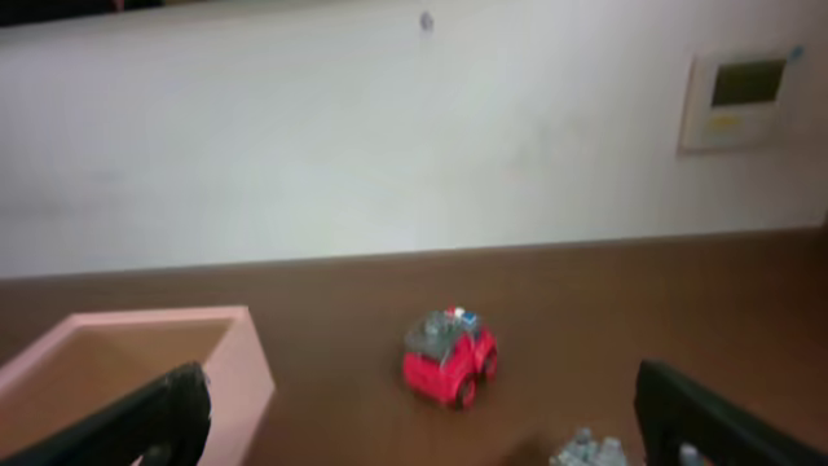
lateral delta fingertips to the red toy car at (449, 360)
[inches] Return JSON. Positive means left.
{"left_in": -1.3}
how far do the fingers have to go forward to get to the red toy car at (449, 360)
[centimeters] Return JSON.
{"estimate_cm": 21.3}
